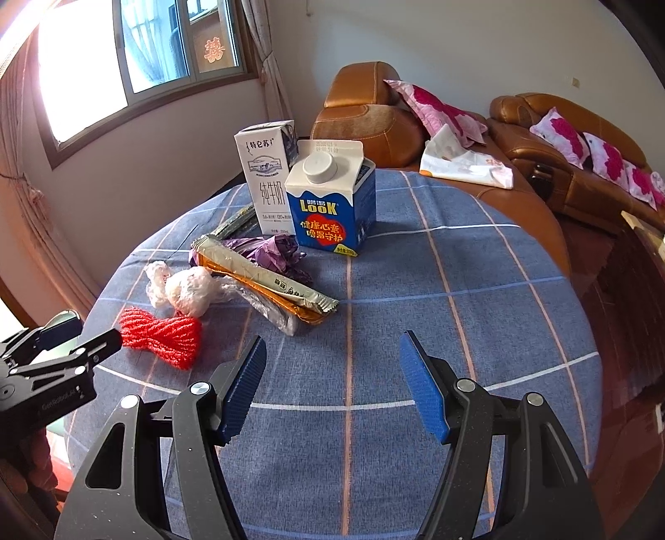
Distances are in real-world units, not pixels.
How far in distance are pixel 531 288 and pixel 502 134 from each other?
1753 mm

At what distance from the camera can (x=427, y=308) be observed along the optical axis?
0.20 metres

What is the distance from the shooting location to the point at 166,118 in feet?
3.63

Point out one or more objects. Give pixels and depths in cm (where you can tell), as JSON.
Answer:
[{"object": "red cord", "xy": [162, 332]}, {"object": "snack wrapper", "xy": [266, 278], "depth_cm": 21.1}]

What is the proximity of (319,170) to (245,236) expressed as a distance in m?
0.14

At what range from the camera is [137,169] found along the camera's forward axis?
1.04 m

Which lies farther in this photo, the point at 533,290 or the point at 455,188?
the point at 455,188

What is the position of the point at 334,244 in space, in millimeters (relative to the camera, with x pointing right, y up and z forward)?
(6, 29, 266)

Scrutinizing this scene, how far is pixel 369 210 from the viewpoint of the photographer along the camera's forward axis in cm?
26.8

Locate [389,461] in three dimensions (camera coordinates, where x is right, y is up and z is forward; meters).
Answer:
(0.038, -0.118, 0.124)

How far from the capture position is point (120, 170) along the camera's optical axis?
929 millimetres

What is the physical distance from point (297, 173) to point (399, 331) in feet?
0.56

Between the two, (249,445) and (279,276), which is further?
(279,276)

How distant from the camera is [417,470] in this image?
4.57 inches

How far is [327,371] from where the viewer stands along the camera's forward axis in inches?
7.01

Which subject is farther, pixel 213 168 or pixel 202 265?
pixel 213 168

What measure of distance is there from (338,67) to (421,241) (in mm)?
2410

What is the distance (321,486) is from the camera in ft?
0.39
